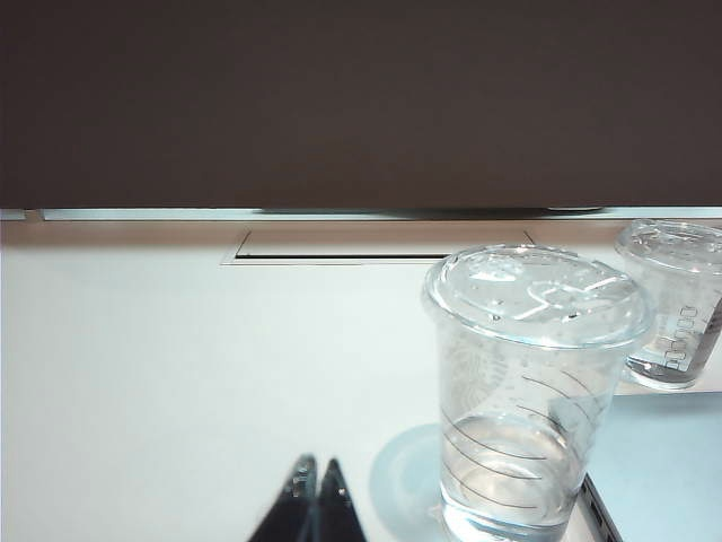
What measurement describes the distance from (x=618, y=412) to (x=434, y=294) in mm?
196

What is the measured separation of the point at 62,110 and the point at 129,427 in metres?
0.47

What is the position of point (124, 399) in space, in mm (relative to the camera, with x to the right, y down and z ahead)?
(-182, 94, 382)

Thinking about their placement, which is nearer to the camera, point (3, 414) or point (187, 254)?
point (3, 414)

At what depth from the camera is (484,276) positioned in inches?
9.20

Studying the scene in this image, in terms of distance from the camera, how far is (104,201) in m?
0.70

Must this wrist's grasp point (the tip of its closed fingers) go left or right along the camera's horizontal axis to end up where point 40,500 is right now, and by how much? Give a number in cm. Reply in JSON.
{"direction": "left", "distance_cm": 18.3}

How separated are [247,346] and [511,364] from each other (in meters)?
0.29

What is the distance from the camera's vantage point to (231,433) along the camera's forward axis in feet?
1.15

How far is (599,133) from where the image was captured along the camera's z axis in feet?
2.22

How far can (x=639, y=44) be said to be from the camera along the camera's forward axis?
621 millimetres

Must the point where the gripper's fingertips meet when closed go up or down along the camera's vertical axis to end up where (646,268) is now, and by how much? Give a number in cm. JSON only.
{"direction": "up", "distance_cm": 4.1}

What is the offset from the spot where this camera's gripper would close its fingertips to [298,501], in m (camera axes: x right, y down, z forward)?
(-0.003, -0.001, -0.011)

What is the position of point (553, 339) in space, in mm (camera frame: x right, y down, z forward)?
(68, 25, 191)

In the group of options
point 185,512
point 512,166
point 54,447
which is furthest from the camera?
point 512,166

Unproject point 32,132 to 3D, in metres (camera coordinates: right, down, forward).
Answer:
(-0.431, -0.178, 0.654)

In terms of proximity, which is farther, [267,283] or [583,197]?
[583,197]

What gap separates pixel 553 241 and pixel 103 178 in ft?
1.98

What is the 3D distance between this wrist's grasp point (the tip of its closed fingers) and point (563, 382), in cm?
14.4

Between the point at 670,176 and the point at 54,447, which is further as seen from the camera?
the point at 670,176

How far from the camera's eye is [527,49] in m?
0.62

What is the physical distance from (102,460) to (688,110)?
0.75 meters

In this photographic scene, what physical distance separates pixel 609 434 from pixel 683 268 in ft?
0.42

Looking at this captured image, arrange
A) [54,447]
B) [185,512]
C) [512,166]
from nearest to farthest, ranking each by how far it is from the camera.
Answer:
1. [185,512]
2. [54,447]
3. [512,166]

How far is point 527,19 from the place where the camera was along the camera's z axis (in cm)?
60.3

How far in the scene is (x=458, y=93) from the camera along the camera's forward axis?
0.64m

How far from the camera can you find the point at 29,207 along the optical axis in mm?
703
